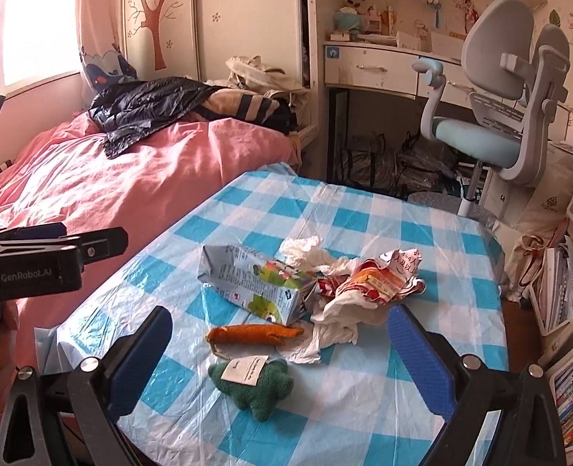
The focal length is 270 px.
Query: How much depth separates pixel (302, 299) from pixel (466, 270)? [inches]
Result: 2.5 inches more distance.
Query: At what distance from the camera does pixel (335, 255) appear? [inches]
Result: Estimated at 13.6 inches.
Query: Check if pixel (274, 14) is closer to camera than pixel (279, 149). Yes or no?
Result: No
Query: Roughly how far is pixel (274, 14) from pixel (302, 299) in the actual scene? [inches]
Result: It comes to 47.4 inches.
